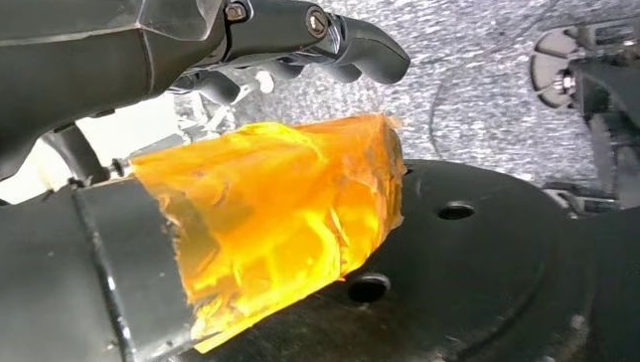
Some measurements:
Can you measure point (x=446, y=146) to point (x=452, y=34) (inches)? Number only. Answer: 8.0
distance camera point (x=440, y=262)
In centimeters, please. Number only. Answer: 9.6
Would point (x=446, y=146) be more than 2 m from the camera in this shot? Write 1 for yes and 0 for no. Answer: 0
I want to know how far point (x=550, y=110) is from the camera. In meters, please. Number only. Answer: 0.664
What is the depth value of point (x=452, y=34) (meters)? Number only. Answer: 0.710
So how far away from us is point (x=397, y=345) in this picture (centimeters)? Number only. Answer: 7.9
